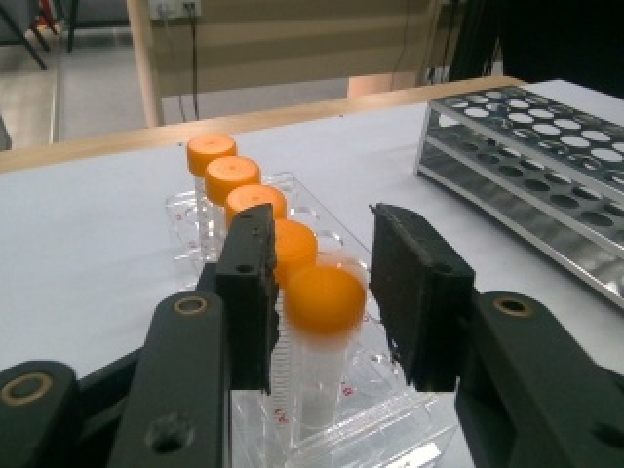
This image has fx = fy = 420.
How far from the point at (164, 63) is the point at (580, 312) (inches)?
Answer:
~59.8 inches
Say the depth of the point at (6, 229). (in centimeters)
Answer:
It's about 30.9 centimeters away.
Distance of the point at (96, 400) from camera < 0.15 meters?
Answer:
Yes
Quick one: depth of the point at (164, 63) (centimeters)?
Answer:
The depth is 146.2 centimeters.
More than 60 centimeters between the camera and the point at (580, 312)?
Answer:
No
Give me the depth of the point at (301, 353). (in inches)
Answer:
3.9 inches or so.
